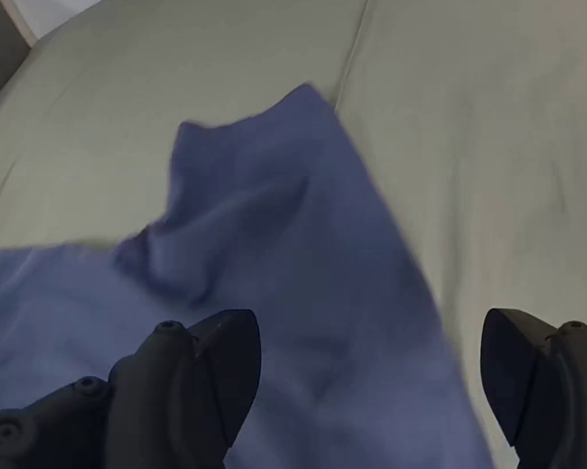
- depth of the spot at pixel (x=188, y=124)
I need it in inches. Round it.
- The camera is 11 inches from the spot at pixel (x=188, y=124).
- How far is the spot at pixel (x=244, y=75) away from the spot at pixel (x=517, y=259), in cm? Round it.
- approx 29 centimetres
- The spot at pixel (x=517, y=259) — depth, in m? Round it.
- Maybe 0.16 metres.
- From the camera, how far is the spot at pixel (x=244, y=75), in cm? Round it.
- Roughly 30 centimetres.
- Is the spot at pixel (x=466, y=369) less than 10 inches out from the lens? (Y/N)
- Y.
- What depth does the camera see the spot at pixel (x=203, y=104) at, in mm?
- About 301 millimetres from the camera.
